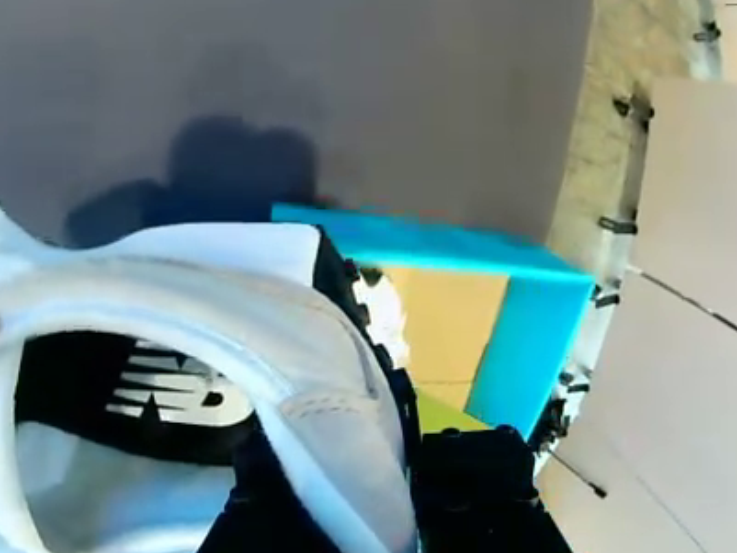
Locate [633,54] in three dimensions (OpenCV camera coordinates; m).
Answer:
(1.116, -0.925, 1.151)

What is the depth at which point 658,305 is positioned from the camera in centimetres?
122.5

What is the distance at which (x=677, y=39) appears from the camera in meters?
1.160

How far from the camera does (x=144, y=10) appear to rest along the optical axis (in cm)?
27.2

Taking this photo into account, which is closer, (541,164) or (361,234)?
(361,234)

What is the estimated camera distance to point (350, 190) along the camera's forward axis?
394 mm

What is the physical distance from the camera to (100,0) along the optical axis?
0.252 meters

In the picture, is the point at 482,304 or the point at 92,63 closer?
the point at 92,63

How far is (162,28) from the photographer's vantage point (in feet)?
0.939

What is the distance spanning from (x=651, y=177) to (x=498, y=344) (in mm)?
1299

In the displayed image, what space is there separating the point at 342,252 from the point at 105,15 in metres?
0.358

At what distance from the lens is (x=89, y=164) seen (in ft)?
1.052

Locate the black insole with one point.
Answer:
[76, 359]

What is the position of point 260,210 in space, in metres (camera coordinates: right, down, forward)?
(-0.111, -0.067, 0.382)

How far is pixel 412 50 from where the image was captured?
1.140 feet

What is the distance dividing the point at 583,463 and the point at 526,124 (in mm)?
1859

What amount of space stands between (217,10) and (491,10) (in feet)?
0.965

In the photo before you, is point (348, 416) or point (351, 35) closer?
point (348, 416)
